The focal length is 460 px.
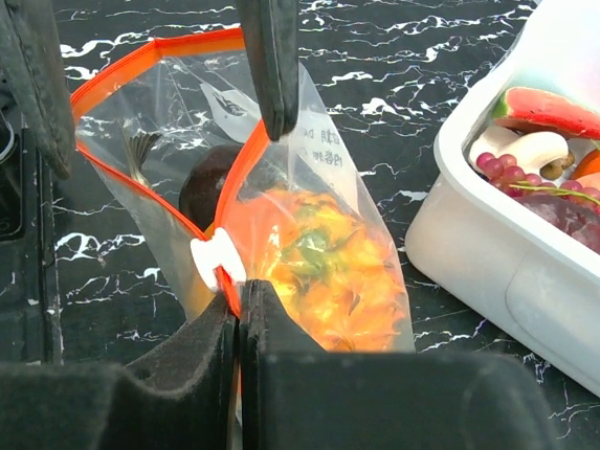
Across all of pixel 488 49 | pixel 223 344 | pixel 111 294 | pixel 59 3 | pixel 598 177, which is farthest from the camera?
pixel 488 49

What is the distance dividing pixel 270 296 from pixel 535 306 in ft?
0.947

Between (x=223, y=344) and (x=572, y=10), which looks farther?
(x=572, y=10)

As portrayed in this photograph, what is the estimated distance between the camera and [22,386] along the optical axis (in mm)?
30

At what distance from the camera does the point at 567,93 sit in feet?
1.655

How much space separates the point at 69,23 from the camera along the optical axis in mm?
520

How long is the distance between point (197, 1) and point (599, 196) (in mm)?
502

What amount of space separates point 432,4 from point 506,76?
0.364m

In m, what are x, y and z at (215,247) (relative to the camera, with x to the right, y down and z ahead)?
(-0.022, 0.006, 0.118)

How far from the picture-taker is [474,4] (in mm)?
689

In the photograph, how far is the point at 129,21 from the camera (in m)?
0.540

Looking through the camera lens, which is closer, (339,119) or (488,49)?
(339,119)

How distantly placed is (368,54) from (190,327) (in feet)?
1.807

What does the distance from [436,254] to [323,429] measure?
0.369m

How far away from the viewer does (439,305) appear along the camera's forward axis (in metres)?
0.411

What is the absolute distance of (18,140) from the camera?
1.336 ft

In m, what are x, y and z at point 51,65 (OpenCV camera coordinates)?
(-0.057, -0.037, 0.100)

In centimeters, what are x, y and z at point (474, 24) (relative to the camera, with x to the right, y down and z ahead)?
(24.5, -28.3, 66.2)

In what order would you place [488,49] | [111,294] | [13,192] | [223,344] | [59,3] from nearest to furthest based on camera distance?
[223,344] < [111,294] < [13,192] < [59,3] < [488,49]

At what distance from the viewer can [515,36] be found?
2.182 feet

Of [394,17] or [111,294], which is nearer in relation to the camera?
[111,294]

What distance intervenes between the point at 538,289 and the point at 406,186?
0.594ft

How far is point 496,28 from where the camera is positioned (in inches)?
26.20
